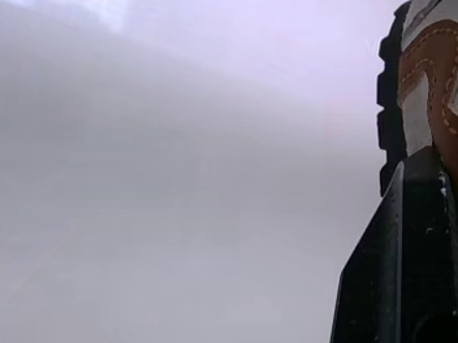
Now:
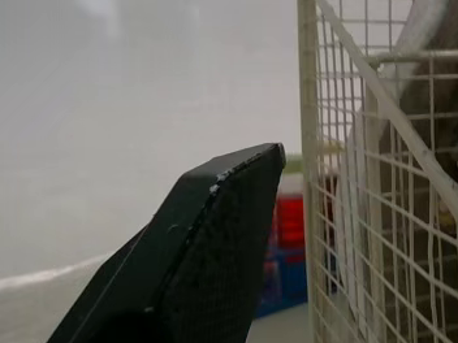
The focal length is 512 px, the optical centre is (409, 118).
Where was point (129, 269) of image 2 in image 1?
on the gripper
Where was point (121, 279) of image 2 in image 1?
on the gripper
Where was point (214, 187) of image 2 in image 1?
on the gripper
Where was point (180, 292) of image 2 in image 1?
on the gripper
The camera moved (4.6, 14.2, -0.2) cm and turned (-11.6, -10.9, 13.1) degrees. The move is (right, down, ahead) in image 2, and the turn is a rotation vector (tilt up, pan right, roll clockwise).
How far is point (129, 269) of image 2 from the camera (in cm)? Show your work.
Match in image 1: it moves with the camera, so can't triangulate
Depth by eye ≈ 6.2 cm
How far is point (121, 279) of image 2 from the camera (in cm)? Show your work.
Match in image 1: it moves with the camera, so can't triangulate
Depth by eye ≈ 6.0 cm
